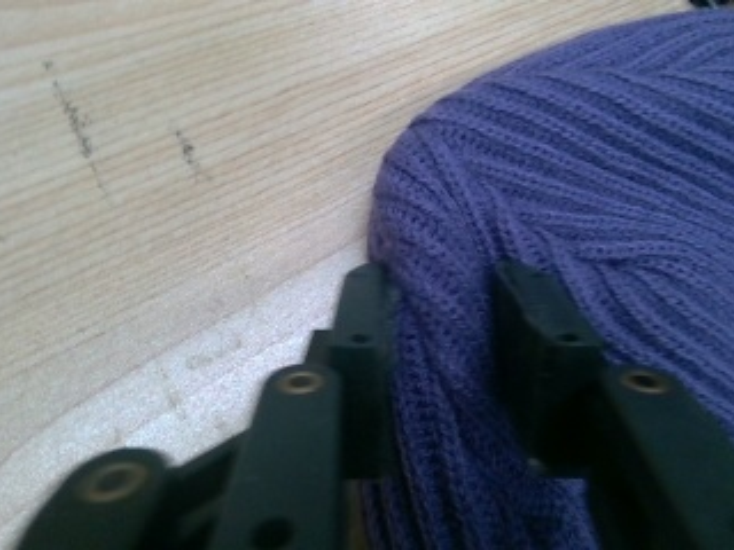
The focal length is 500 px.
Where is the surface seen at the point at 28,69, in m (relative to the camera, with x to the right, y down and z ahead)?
(-0.085, -0.052, 0.129)

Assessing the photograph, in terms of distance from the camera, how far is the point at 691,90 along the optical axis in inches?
4.04

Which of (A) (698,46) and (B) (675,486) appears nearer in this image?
(B) (675,486)

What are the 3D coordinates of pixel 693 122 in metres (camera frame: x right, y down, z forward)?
(0.069, -0.032, 0.101)

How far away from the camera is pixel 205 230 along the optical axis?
0.120m

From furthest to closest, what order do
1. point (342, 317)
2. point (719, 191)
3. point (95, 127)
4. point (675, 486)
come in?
point (95, 127) → point (719, 191) → point (342, 317) → point (675, 486)

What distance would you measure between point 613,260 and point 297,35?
0.333ft

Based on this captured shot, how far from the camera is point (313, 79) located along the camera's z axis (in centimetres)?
13.4

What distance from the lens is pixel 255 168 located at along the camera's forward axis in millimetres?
125

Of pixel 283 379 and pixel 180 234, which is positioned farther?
pixel 180 234

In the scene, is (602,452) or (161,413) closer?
(602,452)

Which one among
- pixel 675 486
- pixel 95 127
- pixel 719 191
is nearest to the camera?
pixel 675 486

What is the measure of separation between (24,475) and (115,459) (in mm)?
59

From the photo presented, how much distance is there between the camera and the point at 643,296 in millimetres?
91

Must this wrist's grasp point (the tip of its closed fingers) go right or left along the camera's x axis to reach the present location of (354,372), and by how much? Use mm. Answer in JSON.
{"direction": "left", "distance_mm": 17}

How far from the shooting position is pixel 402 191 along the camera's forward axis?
0.099 m

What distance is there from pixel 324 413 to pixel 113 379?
67mm

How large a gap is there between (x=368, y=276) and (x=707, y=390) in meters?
0.065

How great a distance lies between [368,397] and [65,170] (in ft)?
0.316

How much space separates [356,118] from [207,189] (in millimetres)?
42

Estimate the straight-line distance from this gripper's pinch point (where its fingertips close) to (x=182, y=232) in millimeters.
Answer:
62

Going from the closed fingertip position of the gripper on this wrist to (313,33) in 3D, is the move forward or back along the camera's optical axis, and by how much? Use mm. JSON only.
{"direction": "forward", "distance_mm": 25}

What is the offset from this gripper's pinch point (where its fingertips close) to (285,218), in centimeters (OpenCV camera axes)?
(-3.5, -2.1, 0.9)

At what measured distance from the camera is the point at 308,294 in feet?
0.384

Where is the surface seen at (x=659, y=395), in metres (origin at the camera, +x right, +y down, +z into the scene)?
(0.039, 0.016, 0.063)

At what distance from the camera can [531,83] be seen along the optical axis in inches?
4.13

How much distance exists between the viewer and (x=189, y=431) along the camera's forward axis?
0.351 feet
